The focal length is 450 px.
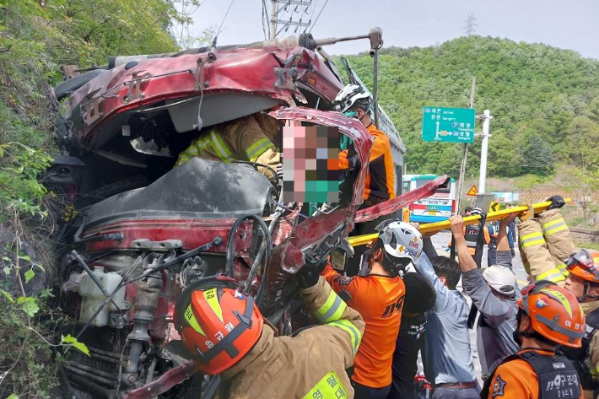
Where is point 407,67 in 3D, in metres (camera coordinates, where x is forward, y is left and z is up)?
(73.31, -17.59, 21.49)

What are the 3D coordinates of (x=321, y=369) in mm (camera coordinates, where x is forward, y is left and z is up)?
(1896, -94, -712)

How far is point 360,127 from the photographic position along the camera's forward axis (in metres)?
2.53

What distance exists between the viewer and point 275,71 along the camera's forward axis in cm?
284

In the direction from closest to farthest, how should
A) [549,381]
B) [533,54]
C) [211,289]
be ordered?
[211,289], [549,381], [533,54]

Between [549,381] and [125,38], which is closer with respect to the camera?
[549,381]

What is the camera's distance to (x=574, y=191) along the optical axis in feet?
96.5

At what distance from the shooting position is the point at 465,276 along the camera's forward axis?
329 centimetres

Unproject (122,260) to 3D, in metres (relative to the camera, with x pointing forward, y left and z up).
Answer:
(2.47, 0.97, -0.33)

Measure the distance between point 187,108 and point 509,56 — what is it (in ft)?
269

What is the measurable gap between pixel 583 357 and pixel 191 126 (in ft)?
9.30

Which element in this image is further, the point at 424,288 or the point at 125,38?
the point at 125,38

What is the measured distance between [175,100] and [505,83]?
2918 inches

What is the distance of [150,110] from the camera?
9.47 feet

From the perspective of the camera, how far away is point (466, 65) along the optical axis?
72688 millimetres

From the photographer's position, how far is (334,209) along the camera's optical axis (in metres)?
2.80

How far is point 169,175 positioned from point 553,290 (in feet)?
7.31

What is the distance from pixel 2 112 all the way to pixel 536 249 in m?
3.91

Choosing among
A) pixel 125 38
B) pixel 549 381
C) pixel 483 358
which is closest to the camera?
pixel 549 381

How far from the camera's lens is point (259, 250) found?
2316mm

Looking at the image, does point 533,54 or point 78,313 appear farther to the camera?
point 533,54

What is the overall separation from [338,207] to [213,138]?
3.33 feet

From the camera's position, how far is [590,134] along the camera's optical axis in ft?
140
